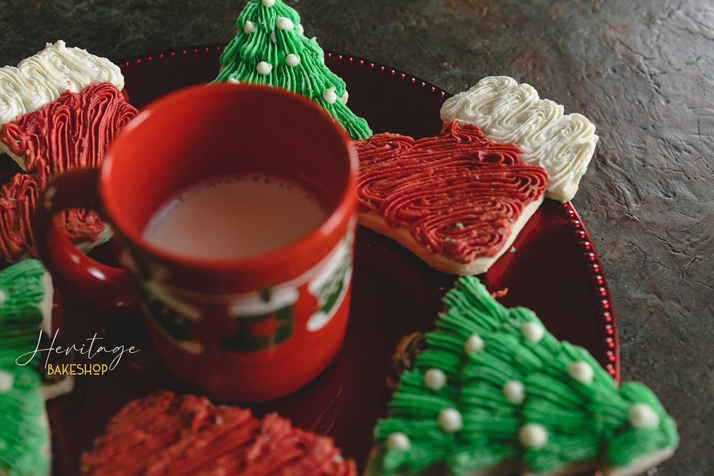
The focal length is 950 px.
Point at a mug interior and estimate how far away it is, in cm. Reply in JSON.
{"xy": [224, 149], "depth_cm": 32.8}
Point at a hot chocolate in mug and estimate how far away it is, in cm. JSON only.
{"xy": [224, 235], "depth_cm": 32.2}
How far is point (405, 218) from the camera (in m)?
0.366
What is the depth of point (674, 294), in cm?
44.4
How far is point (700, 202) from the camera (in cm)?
47.9
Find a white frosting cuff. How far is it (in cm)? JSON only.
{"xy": [529, 129], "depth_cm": 39.5}
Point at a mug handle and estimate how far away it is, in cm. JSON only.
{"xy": [67, 253], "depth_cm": 31.5}
